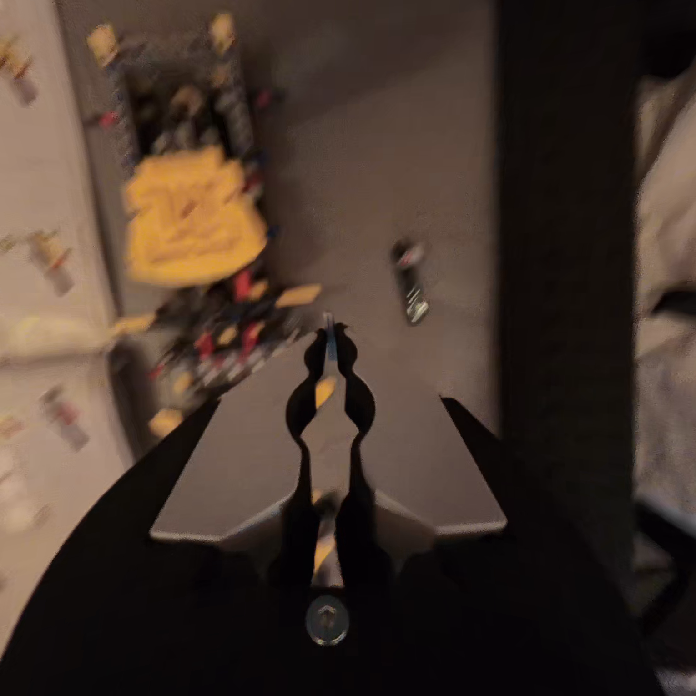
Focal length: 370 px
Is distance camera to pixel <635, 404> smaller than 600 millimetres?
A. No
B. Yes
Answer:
B.
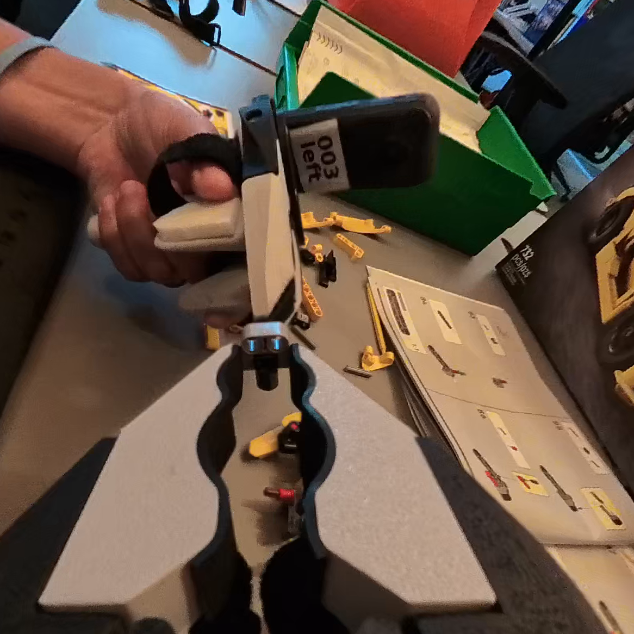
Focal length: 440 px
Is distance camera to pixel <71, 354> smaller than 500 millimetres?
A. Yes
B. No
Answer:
A.
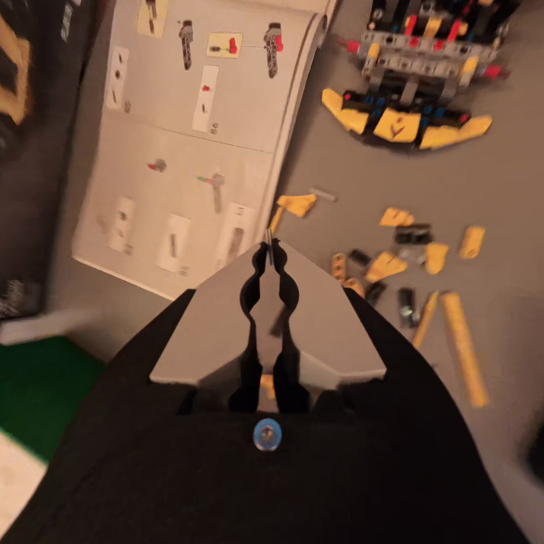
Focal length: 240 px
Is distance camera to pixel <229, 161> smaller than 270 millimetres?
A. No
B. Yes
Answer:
B.
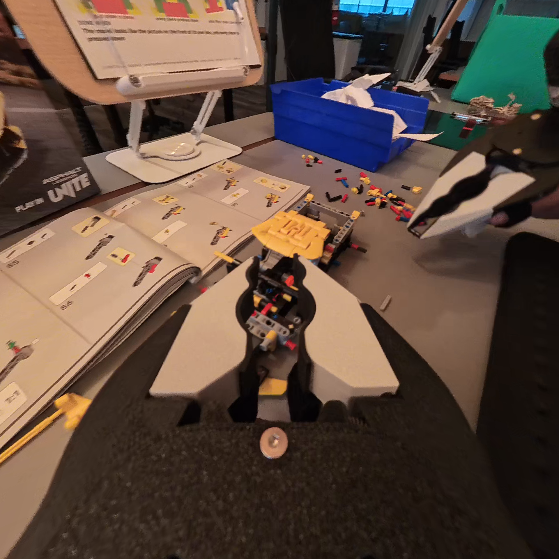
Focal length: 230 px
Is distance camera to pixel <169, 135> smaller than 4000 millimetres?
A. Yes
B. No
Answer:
A.
